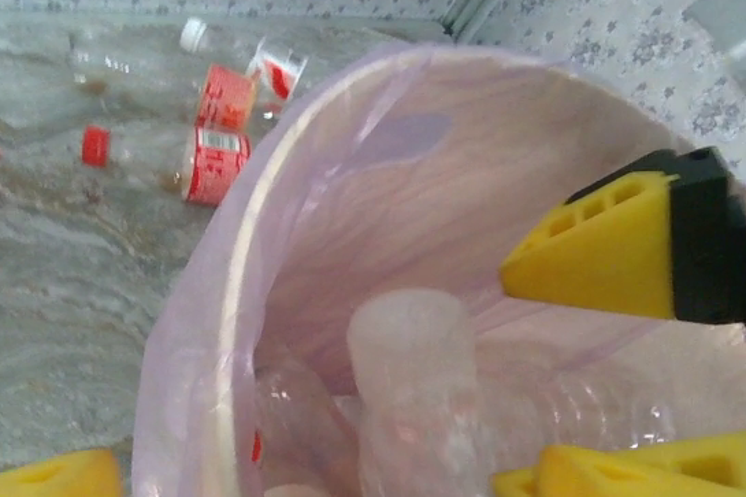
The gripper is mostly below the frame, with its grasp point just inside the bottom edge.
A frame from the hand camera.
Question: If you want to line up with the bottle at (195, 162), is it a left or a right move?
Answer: left

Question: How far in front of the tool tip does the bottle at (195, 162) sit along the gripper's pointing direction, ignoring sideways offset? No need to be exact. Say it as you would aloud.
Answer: fourteen inches

